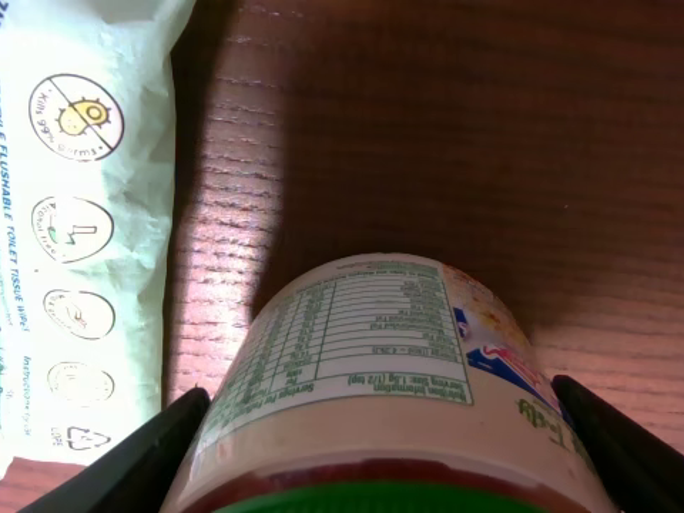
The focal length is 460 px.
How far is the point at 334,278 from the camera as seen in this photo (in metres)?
0.093

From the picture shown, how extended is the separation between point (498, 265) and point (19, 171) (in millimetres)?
91

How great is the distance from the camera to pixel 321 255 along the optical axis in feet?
0.341

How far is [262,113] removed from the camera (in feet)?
0.307

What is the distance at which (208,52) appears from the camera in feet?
0.296

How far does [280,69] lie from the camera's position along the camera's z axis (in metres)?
0.090

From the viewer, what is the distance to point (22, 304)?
8.9 centimetres

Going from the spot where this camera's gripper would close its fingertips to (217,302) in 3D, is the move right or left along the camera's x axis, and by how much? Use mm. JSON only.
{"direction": "left", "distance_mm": 35}

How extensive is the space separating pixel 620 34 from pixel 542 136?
0.073ft

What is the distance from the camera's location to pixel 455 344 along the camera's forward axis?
0.231 feet

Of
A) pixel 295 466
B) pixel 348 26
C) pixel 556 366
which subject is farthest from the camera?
pixel 556 366

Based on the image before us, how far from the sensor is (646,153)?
0.089m

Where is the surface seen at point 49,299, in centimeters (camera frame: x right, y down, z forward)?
(-5.4, 0.8, 8.9)

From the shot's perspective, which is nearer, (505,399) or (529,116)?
(505,399)

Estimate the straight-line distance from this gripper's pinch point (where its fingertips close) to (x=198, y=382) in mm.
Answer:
49

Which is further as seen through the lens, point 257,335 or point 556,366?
point 556,366

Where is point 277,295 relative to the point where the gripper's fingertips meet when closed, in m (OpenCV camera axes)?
(-0.020, -0.026, 0.010)

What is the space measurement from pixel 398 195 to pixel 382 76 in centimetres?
2.4

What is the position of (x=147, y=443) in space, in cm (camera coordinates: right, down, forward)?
(-2.8, 2.7, 6.8)

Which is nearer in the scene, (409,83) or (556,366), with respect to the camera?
(409,83)

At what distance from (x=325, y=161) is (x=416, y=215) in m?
0.022

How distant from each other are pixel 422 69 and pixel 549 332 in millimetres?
66

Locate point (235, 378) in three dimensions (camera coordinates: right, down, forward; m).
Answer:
(-0.017, 0.020, 0.078)

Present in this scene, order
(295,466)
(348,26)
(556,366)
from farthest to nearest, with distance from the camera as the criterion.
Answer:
(556,366) > (348,26) > (295,466)

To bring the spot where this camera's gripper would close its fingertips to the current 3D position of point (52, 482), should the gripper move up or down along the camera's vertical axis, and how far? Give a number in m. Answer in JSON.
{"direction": "down", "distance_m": 0.032}

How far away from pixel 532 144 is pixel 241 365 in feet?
0.230

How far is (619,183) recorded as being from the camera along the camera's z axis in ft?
0.301
